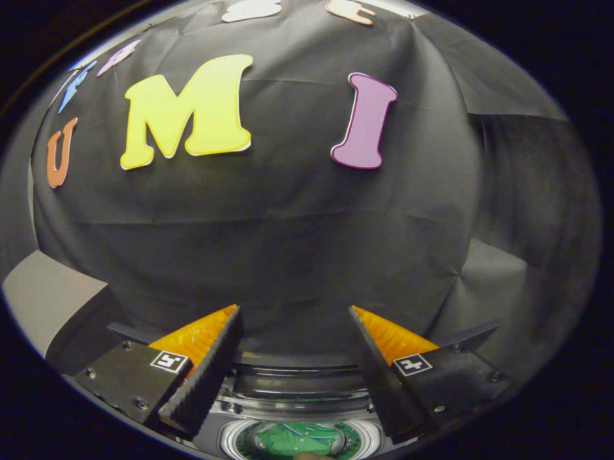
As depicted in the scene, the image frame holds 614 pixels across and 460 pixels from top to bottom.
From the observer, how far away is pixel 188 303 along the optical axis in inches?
21.73

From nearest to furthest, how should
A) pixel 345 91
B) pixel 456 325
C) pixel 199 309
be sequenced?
pixel 345 91 < pixel 456 325 < pixel 199 309

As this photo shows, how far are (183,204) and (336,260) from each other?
1.419ft

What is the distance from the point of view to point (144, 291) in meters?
0.503

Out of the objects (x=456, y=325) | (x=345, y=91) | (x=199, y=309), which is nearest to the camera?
(x=345, y=91)

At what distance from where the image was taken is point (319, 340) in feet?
2.194

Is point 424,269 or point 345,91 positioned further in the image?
point 424,269

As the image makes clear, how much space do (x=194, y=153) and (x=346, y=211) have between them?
0.389 m

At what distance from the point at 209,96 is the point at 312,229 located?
0.443 m

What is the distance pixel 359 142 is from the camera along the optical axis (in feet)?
1.381

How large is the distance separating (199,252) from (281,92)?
486mm

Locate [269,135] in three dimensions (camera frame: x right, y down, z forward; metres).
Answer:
(-0.077, -0.227, 0.385)

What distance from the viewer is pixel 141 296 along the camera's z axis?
20.04 inches

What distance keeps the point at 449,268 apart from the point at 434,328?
0.744 ft

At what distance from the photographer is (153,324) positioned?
569 mm

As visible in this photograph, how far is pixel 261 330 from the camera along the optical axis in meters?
0.661

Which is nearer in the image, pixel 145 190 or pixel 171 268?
pixel 145 190

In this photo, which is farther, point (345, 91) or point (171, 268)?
point (171, 268)

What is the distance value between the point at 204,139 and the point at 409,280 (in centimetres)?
67.4

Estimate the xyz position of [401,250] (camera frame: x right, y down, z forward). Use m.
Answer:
(0.263, 0.063, 0.530)

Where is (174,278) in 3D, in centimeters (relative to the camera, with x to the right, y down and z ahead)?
(-39.4, 16.6, 50.4)

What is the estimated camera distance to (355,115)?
387mm

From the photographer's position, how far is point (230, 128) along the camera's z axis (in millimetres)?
356
